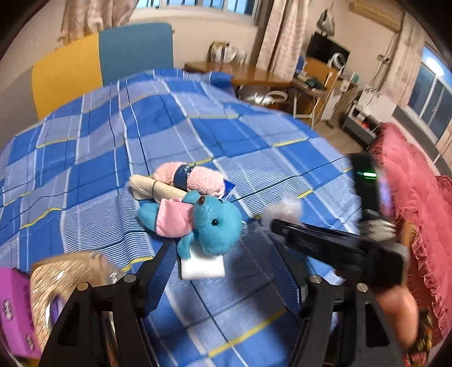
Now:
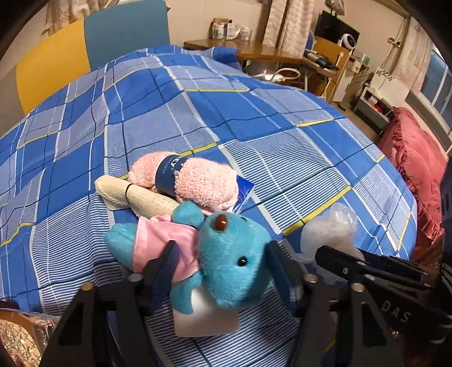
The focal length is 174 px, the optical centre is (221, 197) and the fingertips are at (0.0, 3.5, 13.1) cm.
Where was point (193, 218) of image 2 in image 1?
[194, 199]
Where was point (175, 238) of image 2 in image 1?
[181, 210]
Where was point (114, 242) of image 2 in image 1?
[144, 214]
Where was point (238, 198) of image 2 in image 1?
[224, 192]
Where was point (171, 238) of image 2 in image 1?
[179, 211]
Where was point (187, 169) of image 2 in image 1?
[194, 172]
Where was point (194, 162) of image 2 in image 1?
[198, 168]
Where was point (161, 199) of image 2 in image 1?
[177, 190]
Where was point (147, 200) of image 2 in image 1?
[168, 190]
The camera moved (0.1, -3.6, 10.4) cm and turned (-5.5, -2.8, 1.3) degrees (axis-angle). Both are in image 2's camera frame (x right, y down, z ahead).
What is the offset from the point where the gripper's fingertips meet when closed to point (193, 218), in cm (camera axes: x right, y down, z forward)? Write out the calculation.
Same point in image 1: (194, 199)
Lens distortion: small
With the camera's turn undone = (194, 199) rotated by (5.5, 2.8, -1.3) degrees = (202, 183)
Shift in y = 183 - 218 = -35 px
Pixels from centre = 183 - 197 = -14 px
Depth = (focal length * move down - pixels from centre * move ahead) / shift = (174 * (-3.6) - (-14) * 10.4) / (-35) = (-626.4 - (-145.6)) / (-35) = -480.8 / (-35) = 13.7 cm
Right of the camera = (x - centre x) * depth / focal length = (193 - 221) * 13.7 / 174 = -2.2 cm
Down from the camera = (y - centre y) * depth / focal length = (218 - 197) * 13.7 / 174 = 1.7 cm
Offset = (right, down, depth) - fingertips = (-2.2, 1.7, 13.7) - (0.0, 3.5, 13.1) = (-2.2, -1.8, 0.6) cm
Would closing now pinch that exact spot? maybe
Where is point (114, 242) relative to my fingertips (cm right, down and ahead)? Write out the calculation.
Same point in image 1: (144, 214)
Lens distortion: too large to triangulate
Estimated depth ~ 12.2 cm
Right of the camera ~ -9.0 cm
Down from the camera ~ 3.8 cm
Offset = (right, down, depth) - fingertips = (-9.0, 3.8, 12.2) - (0.0, 3.5, 13.1) = (-9.0, 0.3, -0.9) cm
Would closing now pinch that exact spot? no
